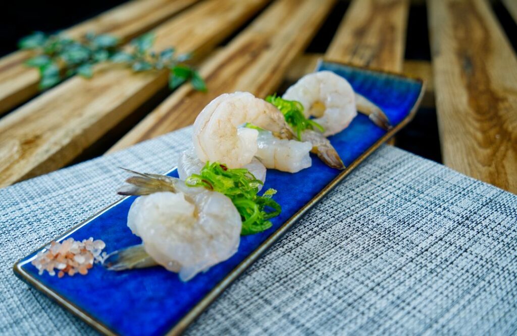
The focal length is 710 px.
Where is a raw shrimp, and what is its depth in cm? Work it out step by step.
Position in the image: (177, 226)
Edge pixels: (128, 222), (240, 232)
Span in pixels = √((240 − 128)² + (232 − 222)²) = 112 px
Real span ≈ 4.9 cm
Depth = focal length × real span / span in pixels = 710 × 4.9 / 112 = 31.1 cm
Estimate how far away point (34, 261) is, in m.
0.31
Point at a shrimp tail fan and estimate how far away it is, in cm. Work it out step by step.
Position in the image: (146, 184)
Edge pixels: (119, 188), (173, 182)
Span in pixels = √((173 − 119)² + (188 − 182)²) = 54 px
Real span ≈ 2.5 cm
Depth = focal length × real span / span in pixels = 710 × 2.5 / 54 = 32.9 cm
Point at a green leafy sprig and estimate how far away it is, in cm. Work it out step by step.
Position in the image: (99, 50)
Edge pixels: (18, 45), (198, 74)
Span in pixels = √((198 − 18)² + (74 − 45)²) = 182 px
Real span ≈ 15.1 cm
Depth = focal length × real span / span in pixels = 710 × 15.1 / 182 = 58.9 cm
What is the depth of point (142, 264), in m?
0.30
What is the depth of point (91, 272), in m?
0.30
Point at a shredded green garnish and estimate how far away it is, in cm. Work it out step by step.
Position in the image: (240, 194)
Edge pixels: (202, 168), (271, 217)
Span in pixels = √((271 − 202)² + (217 − 168)²) = 85 px
Real span ≈ 4.0 cm
Depth = focal length × real span / span in pixels = 710 × 4.0 / 85 = 33.4 cm
